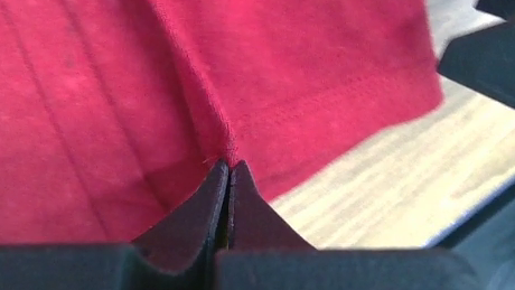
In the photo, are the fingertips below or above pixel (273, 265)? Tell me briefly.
In the photo, the fingertips are above pixel (273, 265).
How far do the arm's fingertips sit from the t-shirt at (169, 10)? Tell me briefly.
2.2 inches, roughly.
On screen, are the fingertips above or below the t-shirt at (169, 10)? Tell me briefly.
In the shot, the fingertips are below the t-shirt at (169, 10).
